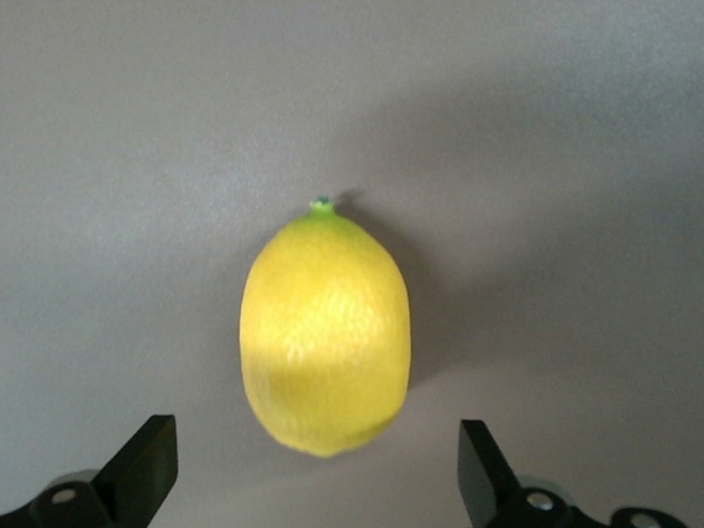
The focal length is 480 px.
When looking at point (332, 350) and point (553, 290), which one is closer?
point (332, 350)

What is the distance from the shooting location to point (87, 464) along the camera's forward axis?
0.765ft

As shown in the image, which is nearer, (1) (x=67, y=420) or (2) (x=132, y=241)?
(2) (x=132, y=241)

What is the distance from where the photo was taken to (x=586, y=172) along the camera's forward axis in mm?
188

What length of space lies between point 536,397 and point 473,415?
1.11 inches

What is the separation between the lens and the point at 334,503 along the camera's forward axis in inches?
8.94

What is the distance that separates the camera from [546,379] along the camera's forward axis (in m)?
0.207

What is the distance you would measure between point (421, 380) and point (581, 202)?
0.099 metres

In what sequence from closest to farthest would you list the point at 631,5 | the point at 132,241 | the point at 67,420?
the point at 631,5
the point at 132,241
the point at 67,420

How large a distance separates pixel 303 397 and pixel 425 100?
121mm

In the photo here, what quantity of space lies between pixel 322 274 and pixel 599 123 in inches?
4.86

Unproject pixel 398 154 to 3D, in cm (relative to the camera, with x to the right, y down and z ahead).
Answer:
(1.9, -4.4, 19.2)

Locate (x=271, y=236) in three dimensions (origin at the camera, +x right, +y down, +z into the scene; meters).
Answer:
(-0.034, -0.012, 0.203)

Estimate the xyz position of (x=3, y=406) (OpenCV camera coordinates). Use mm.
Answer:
(-170, 69, 230)

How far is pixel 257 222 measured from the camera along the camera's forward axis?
202 millimetres

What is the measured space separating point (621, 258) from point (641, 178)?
32 mm

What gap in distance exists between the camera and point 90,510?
104mm

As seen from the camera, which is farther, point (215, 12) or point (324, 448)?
point (215, 12)

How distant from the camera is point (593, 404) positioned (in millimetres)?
207

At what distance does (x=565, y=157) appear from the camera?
0.187m

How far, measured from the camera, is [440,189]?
19.4 centimetres

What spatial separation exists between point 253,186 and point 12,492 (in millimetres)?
202

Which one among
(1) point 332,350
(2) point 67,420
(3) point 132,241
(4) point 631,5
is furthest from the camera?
(2) point 67,420
